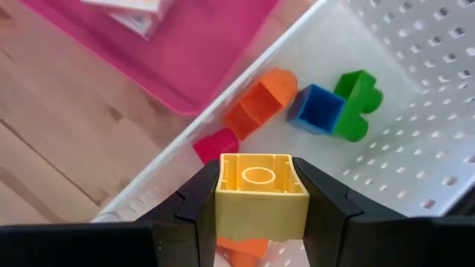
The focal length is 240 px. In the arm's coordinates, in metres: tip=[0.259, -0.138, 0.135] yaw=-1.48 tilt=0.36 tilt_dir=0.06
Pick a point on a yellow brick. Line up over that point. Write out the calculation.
Yellow brick: at (261, 185)
Spot straight below the gripper: (259, 174)
Error right in the picture ≈ -0.001 m
Error up in the picture ≈ -0.001 m
Picture right, in the arm's axes = (cos(yaw), sin(yaw)) = (cos(-1.48), sin(-1.48)) = (0.091, -0.996)
Picture up, in the arm's axes = (-sin(yaw), cos(yaw)) = (0.996, 0.091)
Move = error right × picture right + error up × picture up = -0.001 × (0.091, -0.996) + (-0.001) × (0.996, 0.091) = (-0.001, 0.001) m
Target = tip + move = (0.259, -0.138) + (-0.001, 0.001) = (0.258, -0.137) m
Length of the move = √((-0.001)² + 0.001²) = 0.001 m
Lined up to begin with (within 0.02 m)? 0.001 < 0.02, so yes
